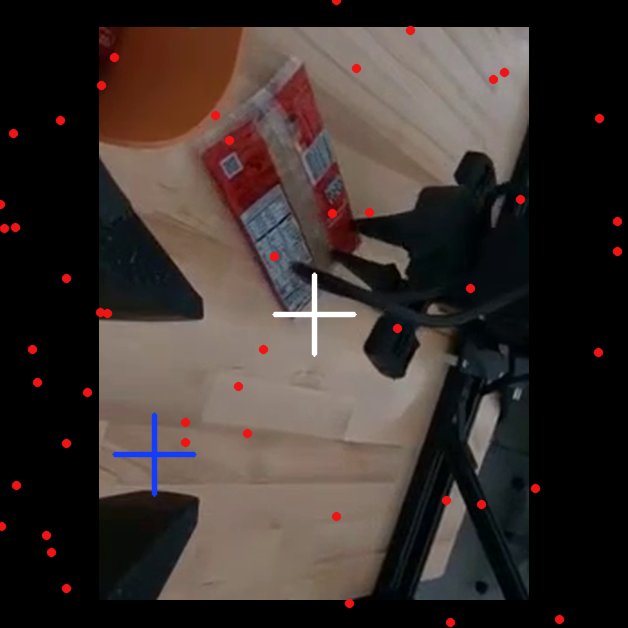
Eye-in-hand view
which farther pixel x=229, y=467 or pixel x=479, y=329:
pixel x=479, y=329
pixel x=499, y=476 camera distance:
312.8 centimetres
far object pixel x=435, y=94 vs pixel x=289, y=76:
pixel x=435, y=94
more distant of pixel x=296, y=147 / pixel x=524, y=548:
pixel x=524, y=548
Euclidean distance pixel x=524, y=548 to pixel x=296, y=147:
332.8 centimetres
